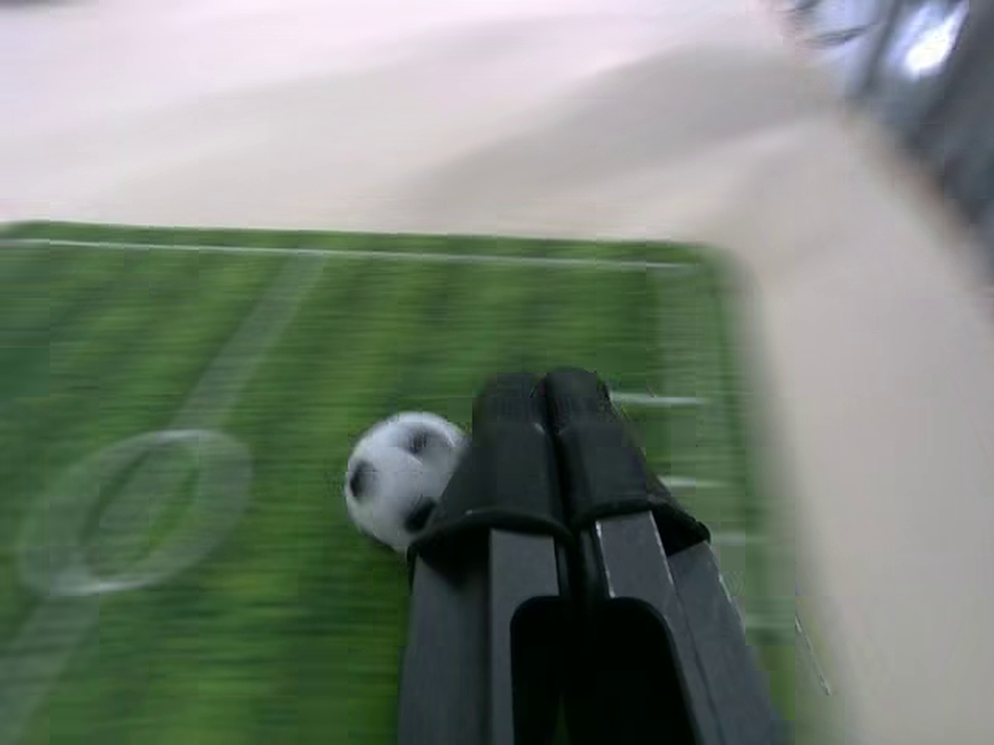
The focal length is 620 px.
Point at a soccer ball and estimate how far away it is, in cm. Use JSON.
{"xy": [401, 464], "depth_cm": 10.1}
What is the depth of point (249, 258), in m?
0.19
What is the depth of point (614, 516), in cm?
6.6
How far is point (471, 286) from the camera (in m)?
0.17
